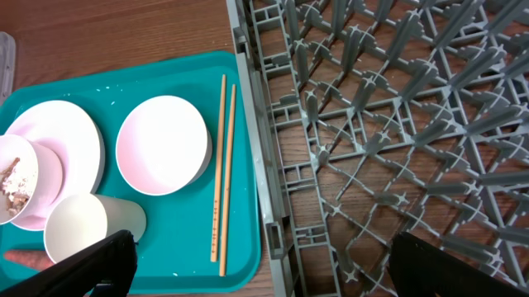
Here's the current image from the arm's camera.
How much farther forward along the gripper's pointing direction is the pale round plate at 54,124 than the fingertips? Still 12.2 in.
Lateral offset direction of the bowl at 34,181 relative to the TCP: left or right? It's left for the bowl at 34,181.
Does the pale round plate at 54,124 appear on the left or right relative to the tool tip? Pretty sure it's left.
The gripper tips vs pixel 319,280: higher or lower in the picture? In the picture, the gripper tips appear higher than pixel 319,280.
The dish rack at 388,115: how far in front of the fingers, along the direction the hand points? Looks like 8.9 in.
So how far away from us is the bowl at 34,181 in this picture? 14.3 in from the camera.
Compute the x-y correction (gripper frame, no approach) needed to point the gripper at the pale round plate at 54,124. You'd move 12.6 in to the left and 2.6 in down.
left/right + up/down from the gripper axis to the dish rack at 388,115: To line the gripper up with the dish rack at 388,115 in its own frame, it should move 5.7 in to the right and 0.9 in down.
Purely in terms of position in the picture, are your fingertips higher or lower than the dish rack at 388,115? In the picture, the fingertips appear lower than the dish rack at 388,115.
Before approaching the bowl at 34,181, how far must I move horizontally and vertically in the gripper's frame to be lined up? To line the gripper up with the bowl at 34,181 in its own frame, it should move 12.4 in to the left and 4.8 in down.
